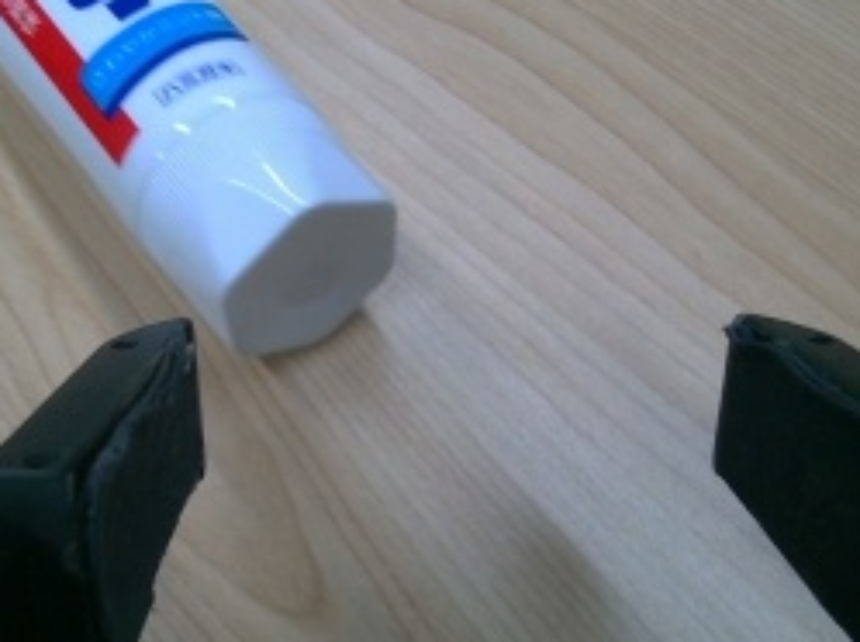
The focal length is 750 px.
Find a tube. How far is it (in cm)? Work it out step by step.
Position in the image: (132, 101)
Endpoints: (73, 158), (230, 22)
Span in the image = sqrt((230 - 73)^2 + (158 - 22)^2) = 208 px
Physical span: about 3.7 cm
Distance from the camera = focal length * physical span / span in the image = 750 * 3.7 / 208 = 13.3 cm
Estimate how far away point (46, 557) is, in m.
0.063
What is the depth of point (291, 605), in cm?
12.2
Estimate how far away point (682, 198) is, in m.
0.165
